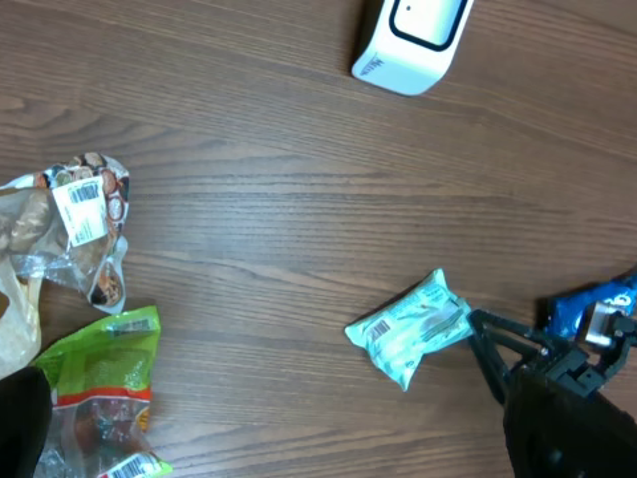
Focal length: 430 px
Question: How far forward is the packet at (x=421, y=324), measured from the fingertips along where the gripper points in centimeters? Just the number.
Answer: 30.6

Question: how much to nudge the hand left or right for the packet at (x=421, y=324)
[centimeters]
Answer: 16.2 right

